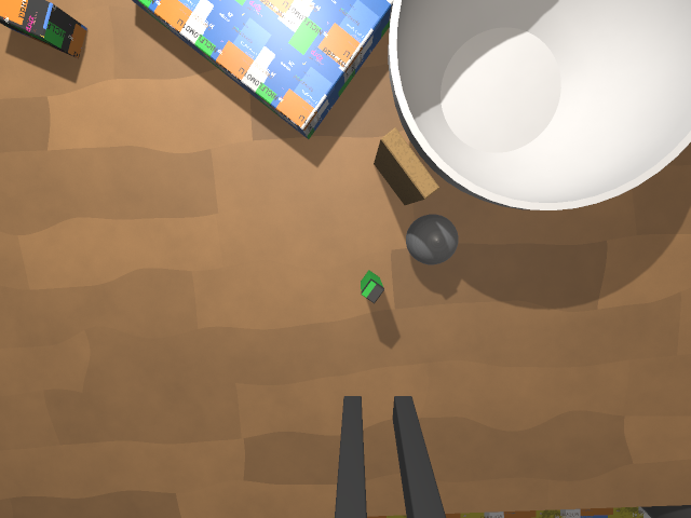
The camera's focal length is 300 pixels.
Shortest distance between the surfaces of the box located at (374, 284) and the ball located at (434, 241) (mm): 34 mm
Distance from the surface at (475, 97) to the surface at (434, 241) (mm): 130 mm
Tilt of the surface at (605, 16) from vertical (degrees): 40°
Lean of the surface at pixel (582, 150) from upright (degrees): 40°
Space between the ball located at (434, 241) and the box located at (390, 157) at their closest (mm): 14 mm
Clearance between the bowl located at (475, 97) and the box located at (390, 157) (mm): 6 mm
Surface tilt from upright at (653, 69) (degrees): 29°
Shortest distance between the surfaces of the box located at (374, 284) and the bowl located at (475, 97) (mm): 89 mm
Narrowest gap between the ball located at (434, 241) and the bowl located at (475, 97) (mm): 29 mm
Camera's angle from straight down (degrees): 8°
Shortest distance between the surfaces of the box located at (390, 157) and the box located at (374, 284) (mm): 67 mm
